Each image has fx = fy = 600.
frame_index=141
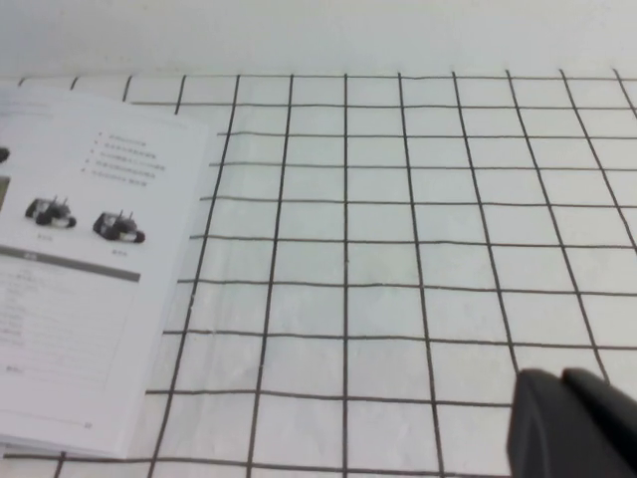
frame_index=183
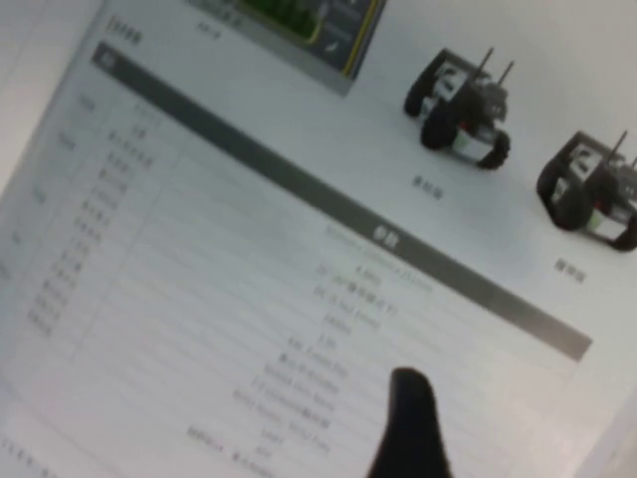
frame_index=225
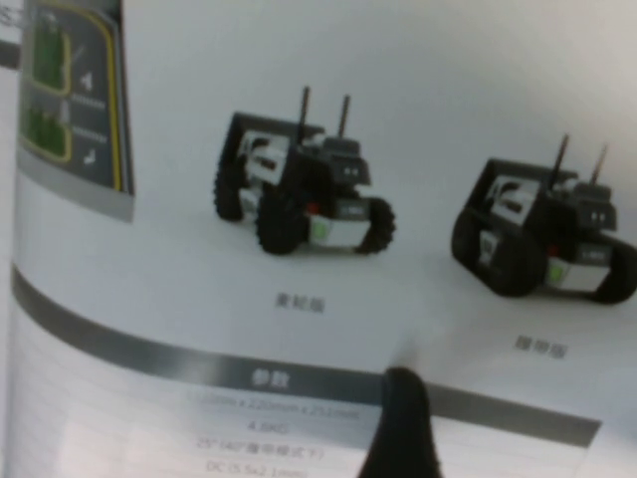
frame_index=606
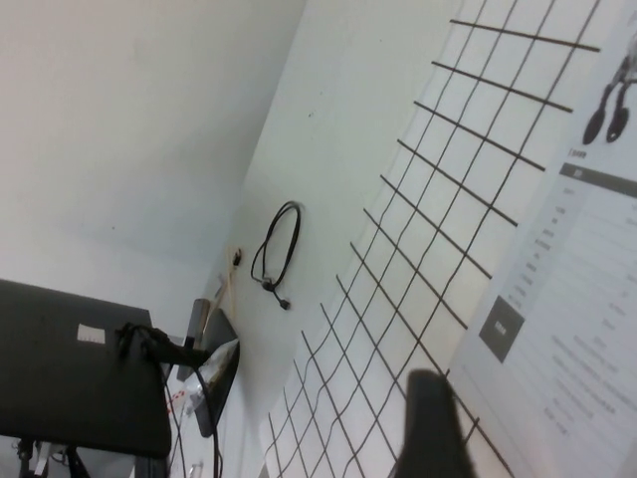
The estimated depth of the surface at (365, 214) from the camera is twenty-five inches.
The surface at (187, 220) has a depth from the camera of sixty inches.
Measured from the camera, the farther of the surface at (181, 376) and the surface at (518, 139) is the surface at (181, 376).
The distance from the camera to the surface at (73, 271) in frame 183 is eight inches.
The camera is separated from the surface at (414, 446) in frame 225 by three inches.
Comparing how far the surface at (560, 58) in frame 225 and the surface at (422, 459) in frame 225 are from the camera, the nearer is the surface at (422, 459) in frame 225.
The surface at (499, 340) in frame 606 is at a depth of fifteen inches.
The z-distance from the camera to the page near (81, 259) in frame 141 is fourteen inches.
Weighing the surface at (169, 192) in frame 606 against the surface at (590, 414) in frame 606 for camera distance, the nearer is the surface at (590, 414) in frame 606.
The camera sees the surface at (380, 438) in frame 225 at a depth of four inches.
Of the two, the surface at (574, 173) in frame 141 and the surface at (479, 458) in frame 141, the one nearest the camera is the surface at (479, 458) in frame 141.
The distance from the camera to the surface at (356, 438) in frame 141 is twelve inches.
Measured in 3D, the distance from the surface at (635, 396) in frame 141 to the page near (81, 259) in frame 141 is thirteen inches.
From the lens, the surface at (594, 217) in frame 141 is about sixteen inches away.
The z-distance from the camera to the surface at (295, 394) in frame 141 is thirteen inches.
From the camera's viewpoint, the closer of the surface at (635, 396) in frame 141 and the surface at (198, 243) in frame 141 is the surface at (635, 396) in frame 141.
